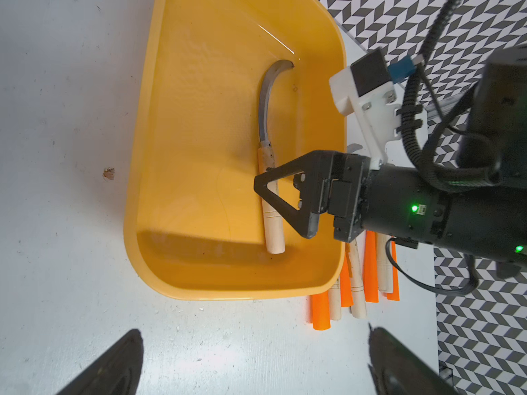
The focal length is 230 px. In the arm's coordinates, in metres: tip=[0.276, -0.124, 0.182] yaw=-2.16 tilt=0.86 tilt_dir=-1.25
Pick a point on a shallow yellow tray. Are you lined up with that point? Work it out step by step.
Shallow yellow tray: pixel (198, 128)
Where the gripper would land if lowered straight down: (167, 293)
Offset right in the image: about 0.050 m
Offset up in the image: about 0.157 m
Image right, in the arm's axes = (cos(yaw), sin(yaw)) = (cos(-2.16), sin(-2.16)) = (-0.556, -0.831)
Image up, in the arm's axes = (-sin(yaw), cos(yaw)) = (0.831, -0.556)
Move = offset right * image right + offset up * image up = 0.050 * (-0.556, -0.831) + 0.157 * (0.831, -0.556) = (0.103, -0.129) m
Goal = tip + move = (0.276, -0.124) + (0.103, -0.129) = (0.379, -0.253) m
Distance to move = sqrt(0.103^2 + (-0.129)^2) = 0.165 m
Lined up (within 0.02 m)? 0.165 >= 0.02, so no
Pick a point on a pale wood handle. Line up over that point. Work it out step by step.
Pale wood handle: pixel (273, 230)
Where the gripper would land if lowered straight down: (167, 293)
Offset right in the image: about 0.141 m
Offset up in the image: about 0.047 m
Image right, in the arm's axes = (cos(yaw), sin(yaw)) = (cos(-2.16), sin(-2.16)) = (-0.556, -0.831)
Image up, in the arm's axes = (-sin(yaw), cos(yaw)) = (0.831, -0.556)
Move = offset right * image right + offset up * image up = 0.141 * (-0.556, -0.831) + 0.047 * (0.831, -0.556) = (-0.039, -0.143) m
Goal = tip + move = (0.276, -0.124) + (-0.039, -0.143) = (0.237, -0.267) m
Distance to move = sqrt((-0.039)^2 + (-0.143)^2) = 0.148 m
Lined up before moving (within 0.02 m)? 0.148 >= 0.02, so no
